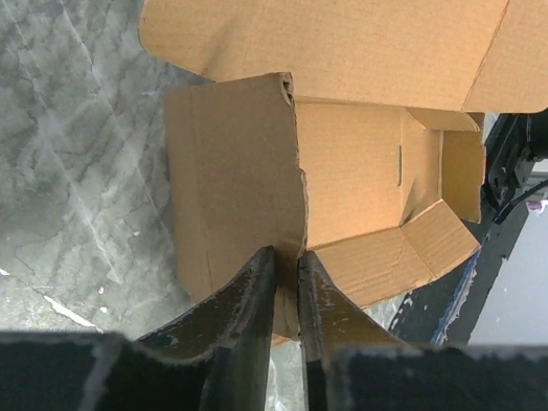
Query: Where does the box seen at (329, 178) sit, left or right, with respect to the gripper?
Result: right
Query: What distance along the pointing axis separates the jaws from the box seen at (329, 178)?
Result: 113 mm
